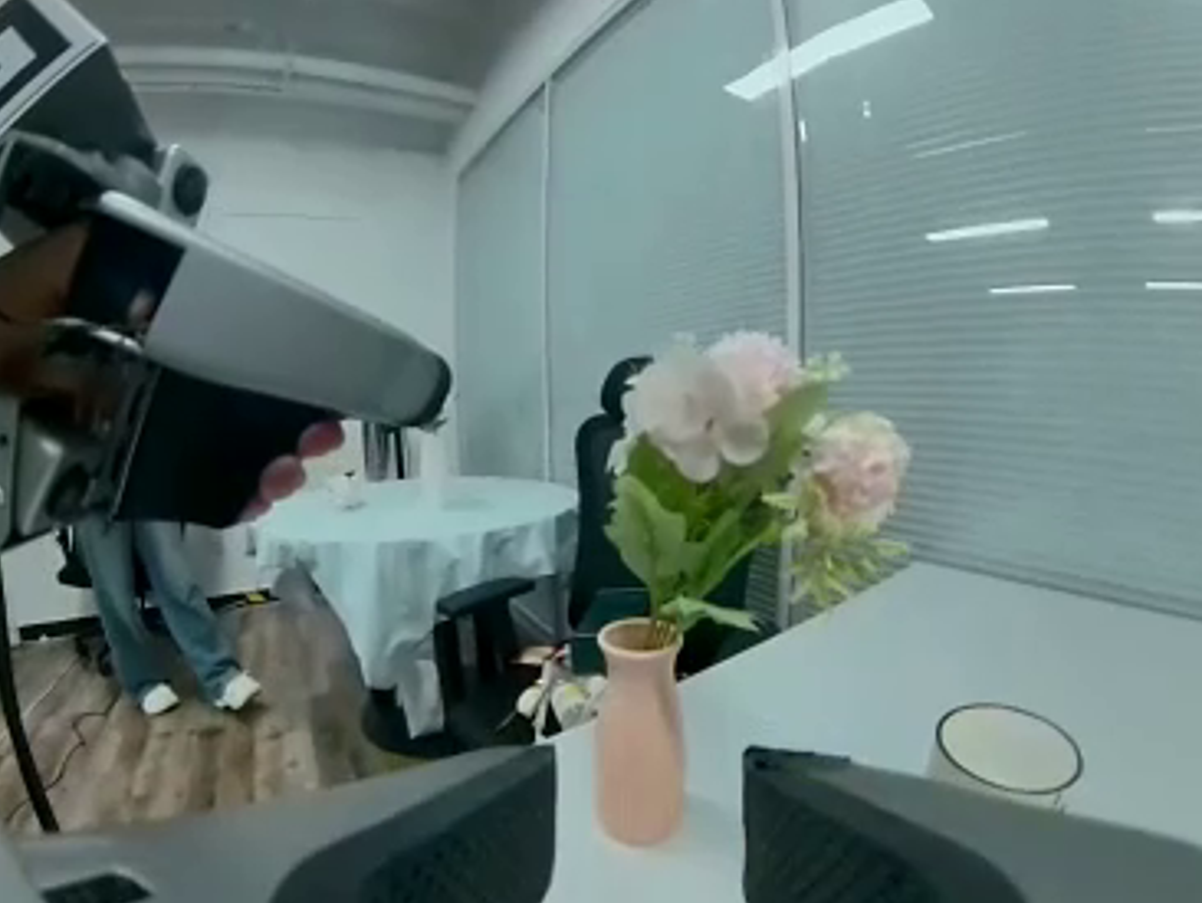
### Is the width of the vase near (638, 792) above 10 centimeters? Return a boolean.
False

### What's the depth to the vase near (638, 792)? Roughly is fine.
26 centimeters

